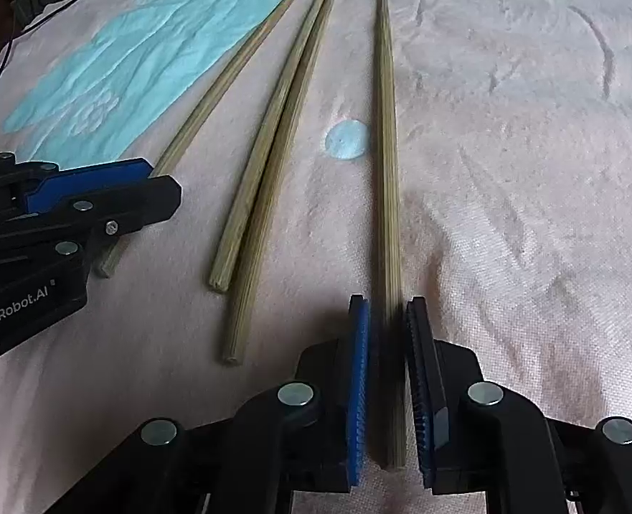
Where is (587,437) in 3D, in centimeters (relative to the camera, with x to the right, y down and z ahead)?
(4.9, 3.6, 6.6)

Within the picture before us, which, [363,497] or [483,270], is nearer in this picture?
[363,497]

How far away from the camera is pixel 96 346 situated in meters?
0.15

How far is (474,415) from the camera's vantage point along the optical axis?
0.242 ft

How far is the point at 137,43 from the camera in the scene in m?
0.28

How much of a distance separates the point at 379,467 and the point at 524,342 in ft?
0.17

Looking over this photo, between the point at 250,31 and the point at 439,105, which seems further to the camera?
the point at 250,31

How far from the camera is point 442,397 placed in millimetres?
80

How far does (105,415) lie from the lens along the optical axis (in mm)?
138

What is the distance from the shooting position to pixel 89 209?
132 mm

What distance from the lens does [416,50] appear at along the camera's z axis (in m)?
0.19

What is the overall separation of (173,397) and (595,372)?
0.421ft

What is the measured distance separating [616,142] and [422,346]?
4.62 inches

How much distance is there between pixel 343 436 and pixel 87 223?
101mm

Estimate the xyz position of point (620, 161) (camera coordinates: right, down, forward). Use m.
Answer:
(0.112, -0.033, 0.133)

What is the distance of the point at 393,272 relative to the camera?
0.444ft

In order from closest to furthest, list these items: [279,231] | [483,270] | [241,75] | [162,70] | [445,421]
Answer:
[445,421], [483,270], [279,231], [241,75], [162,70]

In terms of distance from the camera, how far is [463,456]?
69mm

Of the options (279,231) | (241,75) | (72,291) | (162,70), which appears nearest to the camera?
(72,291)

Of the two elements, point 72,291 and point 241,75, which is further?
point 241,75

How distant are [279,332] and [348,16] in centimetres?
18.1

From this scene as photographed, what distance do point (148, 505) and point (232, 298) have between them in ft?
0.31

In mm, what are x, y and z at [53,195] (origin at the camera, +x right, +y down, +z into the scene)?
(-105, -20, 152)
